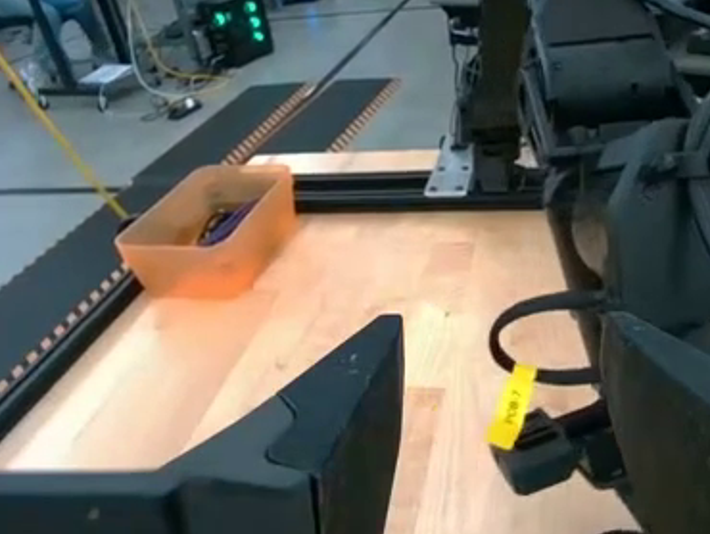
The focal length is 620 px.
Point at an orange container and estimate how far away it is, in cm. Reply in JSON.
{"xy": [183, 269], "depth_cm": 61.1}
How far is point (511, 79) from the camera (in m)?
0.63
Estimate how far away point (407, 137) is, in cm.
311.1
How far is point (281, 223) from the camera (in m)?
0.71
